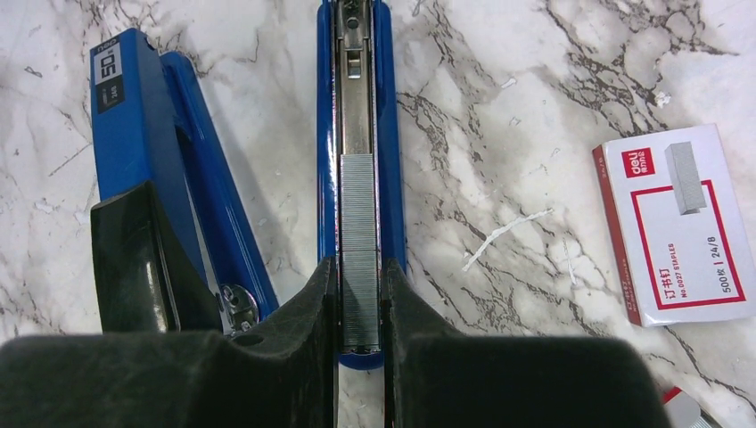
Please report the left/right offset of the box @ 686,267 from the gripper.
0.112 metres right
